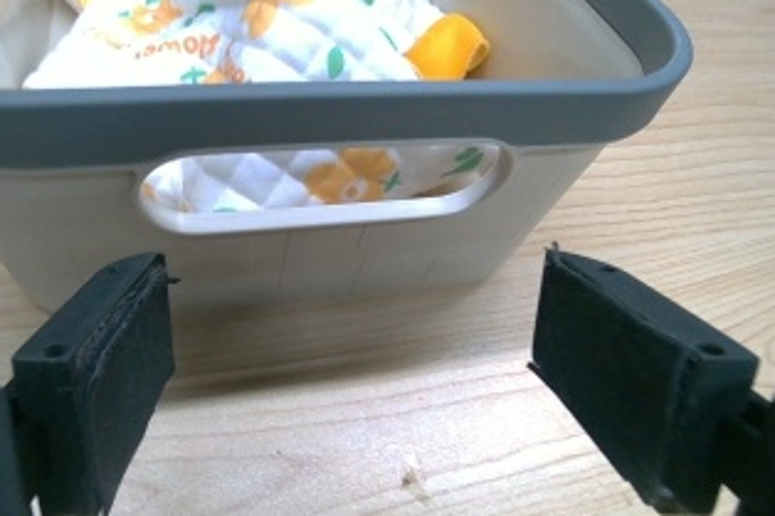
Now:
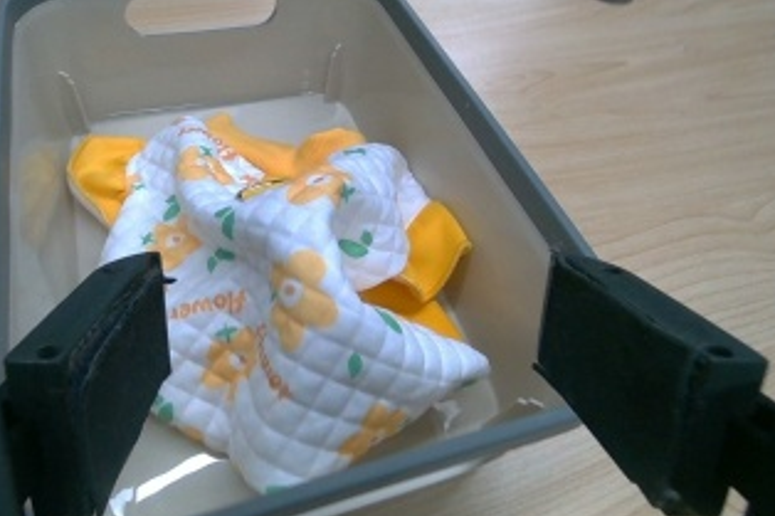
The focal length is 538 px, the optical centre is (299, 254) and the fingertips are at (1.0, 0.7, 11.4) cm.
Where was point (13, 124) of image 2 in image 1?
out of view
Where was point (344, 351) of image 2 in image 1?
[323, 42]
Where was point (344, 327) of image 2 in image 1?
[326, 8]
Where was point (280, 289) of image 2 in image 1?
out of view
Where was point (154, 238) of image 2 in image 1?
[131, 14]
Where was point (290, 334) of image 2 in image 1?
[260, 19]
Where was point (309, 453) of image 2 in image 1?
[271, 171]
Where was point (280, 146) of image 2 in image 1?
out of view
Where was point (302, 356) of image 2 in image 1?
[272, 43]
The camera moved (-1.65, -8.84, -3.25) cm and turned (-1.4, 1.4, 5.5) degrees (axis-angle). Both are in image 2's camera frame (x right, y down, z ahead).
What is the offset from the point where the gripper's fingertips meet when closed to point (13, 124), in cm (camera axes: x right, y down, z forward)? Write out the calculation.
Same point in image 1: out of view, so can't triangulate
Depth ≈ 21.3 cm
Right of the camera = (x - centre x) · depth / focal length = (13 - 299) · 21.3 / 538 = -11.3 cm
Down from the camera = (y - centre y) · depth / focal length = (124 - 254) · 21.3 / 538 = -5.1 cm
From the fingertips = (right, down, depth) - fingertips = (-11.3, -5.1, 21.3) - (1.0, 0.7, 11.4) = (-12.3, -5.8, 9.9) cm
Between the fingers? no
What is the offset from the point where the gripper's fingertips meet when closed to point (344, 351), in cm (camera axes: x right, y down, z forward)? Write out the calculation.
Same point in image 1: (323, 42)
Lens distortion: small
Without the rotation = (323, 42) rotated by (1.4, -1.4, -5.5) degrees = (289, 26)
Disparity in y = 26 - 351 = -325 px
Pixels from centre = 26 - 254 = -228 px
Depth = (focal length · move down - pixels from centre · move ahead) / disparity = (538 · (-8.84) - (-228) · (-3.25)) / (-325) = (-4755.92 - 741) / (-325) = -5496.92 / (-325) = 16.9 cm
Right of the camera = (x - centre x) · depth / focal length = (344 - 299) · 16.9 / 538 = 1.4 cm
Down from the camera = (y - centre y) · depth / focal length = (351 - 254) · 16.9 / 538 = 3.0 cm
From the fingertips = (right, down, depth) - fingertips = (1.4, 3.0, 16.9) - (1.0, 0.7, 11.4) = (0.4, 2.3, 5.5) cm
Between the fingers? no
